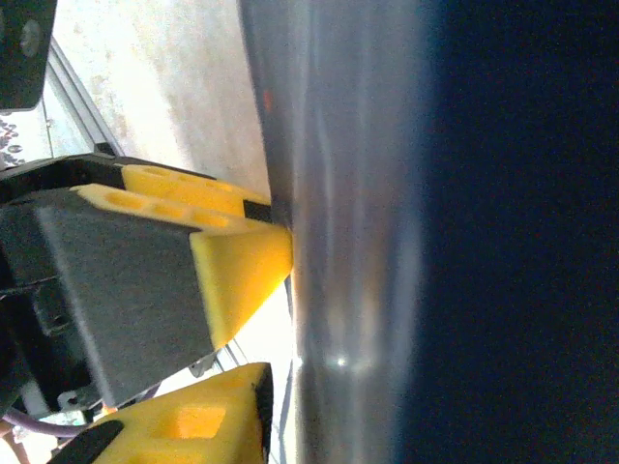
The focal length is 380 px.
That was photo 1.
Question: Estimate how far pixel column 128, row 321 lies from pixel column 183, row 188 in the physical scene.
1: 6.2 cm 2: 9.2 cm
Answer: 1

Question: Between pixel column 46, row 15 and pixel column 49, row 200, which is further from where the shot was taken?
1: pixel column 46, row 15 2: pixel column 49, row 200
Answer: 1

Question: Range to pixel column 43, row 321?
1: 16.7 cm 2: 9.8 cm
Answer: 2

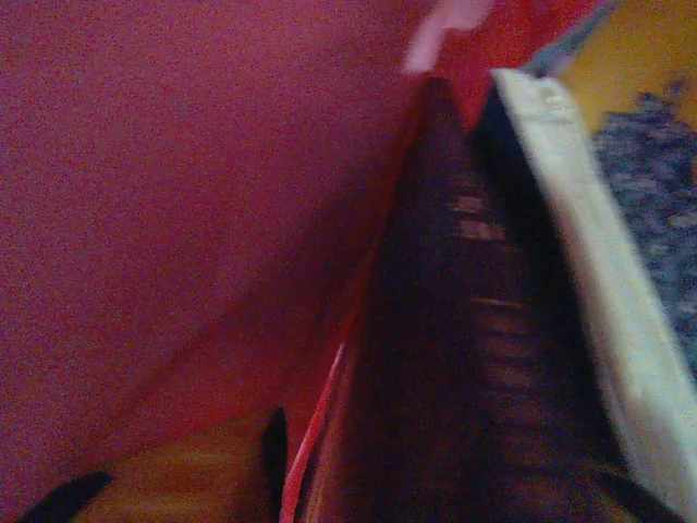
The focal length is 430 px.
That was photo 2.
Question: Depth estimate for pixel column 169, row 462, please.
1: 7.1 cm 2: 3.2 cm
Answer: 1

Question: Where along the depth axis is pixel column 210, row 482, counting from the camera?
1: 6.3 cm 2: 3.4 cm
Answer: 1

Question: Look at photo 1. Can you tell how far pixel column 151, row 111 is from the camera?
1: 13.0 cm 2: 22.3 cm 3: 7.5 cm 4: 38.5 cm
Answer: 2

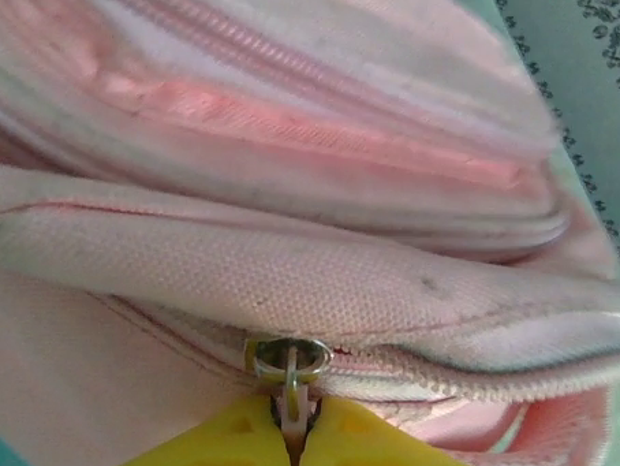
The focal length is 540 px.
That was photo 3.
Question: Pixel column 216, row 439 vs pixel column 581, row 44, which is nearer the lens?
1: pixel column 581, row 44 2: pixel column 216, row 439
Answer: 2

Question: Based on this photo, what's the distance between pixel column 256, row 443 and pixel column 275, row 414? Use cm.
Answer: 0.9 cm

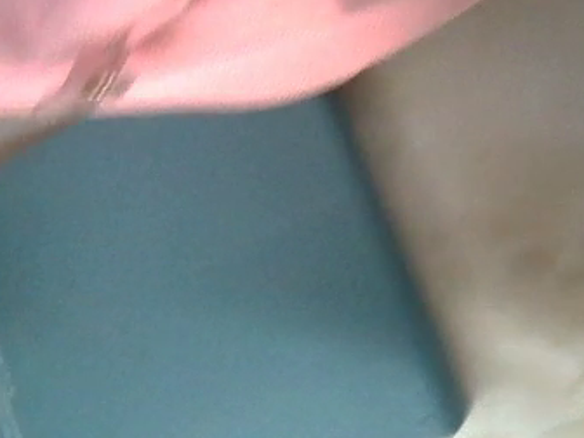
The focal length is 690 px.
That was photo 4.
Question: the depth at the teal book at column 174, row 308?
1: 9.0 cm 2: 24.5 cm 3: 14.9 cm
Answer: 3

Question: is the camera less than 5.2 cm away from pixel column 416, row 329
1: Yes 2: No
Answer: 2

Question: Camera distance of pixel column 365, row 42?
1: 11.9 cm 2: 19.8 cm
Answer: 1

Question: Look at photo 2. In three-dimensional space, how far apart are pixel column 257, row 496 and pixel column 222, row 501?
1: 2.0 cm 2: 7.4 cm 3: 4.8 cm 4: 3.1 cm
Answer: 1

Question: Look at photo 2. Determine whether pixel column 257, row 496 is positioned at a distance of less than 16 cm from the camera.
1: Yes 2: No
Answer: 1

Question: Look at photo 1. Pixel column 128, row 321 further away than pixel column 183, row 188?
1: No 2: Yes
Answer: 1

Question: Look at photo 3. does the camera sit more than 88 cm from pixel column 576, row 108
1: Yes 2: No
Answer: 2

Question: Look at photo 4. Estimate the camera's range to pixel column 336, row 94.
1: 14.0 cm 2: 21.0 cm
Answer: 1

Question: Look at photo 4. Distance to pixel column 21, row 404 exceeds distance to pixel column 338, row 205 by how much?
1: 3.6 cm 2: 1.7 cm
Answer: 1

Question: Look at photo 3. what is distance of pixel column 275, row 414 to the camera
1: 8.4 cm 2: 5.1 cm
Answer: 1

